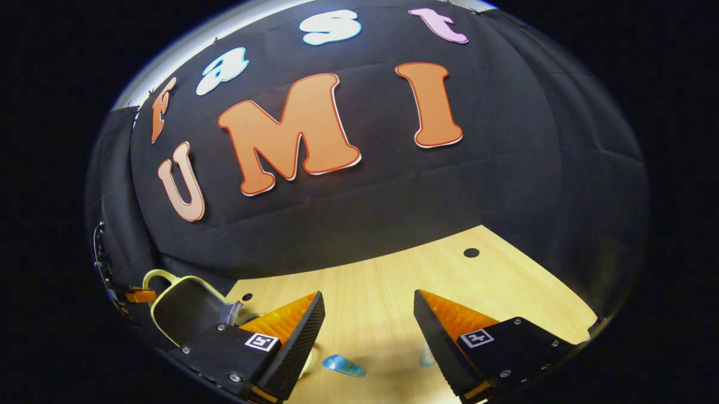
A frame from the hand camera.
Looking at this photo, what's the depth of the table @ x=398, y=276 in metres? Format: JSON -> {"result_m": 0.515}
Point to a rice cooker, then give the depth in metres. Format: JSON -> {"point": null, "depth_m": null}
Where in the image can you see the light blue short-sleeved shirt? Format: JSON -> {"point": null}
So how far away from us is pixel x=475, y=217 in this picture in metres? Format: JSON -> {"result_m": 0.594}
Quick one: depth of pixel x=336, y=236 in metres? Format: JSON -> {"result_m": 0.581}
